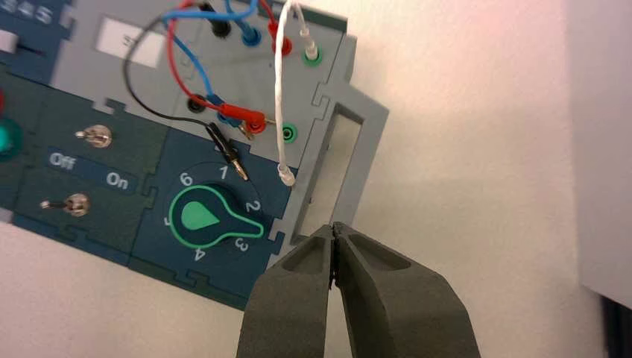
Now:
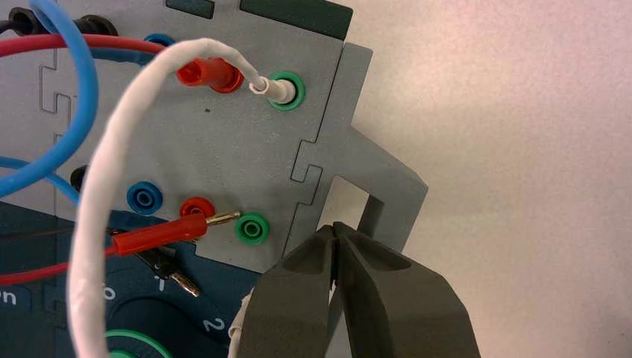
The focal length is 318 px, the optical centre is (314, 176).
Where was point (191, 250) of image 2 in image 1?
[247, 150]
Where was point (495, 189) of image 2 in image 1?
[452, 165]
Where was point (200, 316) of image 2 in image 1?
[244, 198]
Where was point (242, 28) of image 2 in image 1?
[293, 25]
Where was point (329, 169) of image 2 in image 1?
[333, 99]
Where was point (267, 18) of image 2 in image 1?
[306, 21]
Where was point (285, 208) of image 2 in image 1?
[307, 121]
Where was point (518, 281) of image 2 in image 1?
[479, 242]
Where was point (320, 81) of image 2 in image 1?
[330, 51]
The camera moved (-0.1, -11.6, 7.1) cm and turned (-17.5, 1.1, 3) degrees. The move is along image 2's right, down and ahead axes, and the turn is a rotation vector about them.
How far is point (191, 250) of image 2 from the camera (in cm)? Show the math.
Same point in image 1: (247, 150)
Lens distortion: small
With the camera's turn undone = (247, 150) rotated by (17.5, -1.1, -3) degrees = (231, 50)
Shift in y = 50 − 250 = -200 px
Pixels from centre = 50 − 176 = -126 px
Depth = (focal length × move down − pixels from centre × move ahead) / shift = (318 × (-11.6) − (-126) × 7.1) / (-200) = (-3688.8 − (-894.6)) / (-200) = -2794.2 / (-200) = 14.0 cm
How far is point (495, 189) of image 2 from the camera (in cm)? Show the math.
Same point in image 1: (452, 165)
Lens distortion: small
With the camera's turn undone = (452, 165) rotated by (17.5, -1.1, -3) degrees = (450, 56)
Shift in y = 56 − 189 = -133 px
Pixels from centre = 56 − 176 = -120 px
Depth = (focal length × move down − pixels from centre × move ahead) / shift = (318 × (-11.6) − (-120) × 7.1) / (-133) = (-3688.8 − (-852)) / (-133) = -2836.8 / (-133) = 21.3 cm
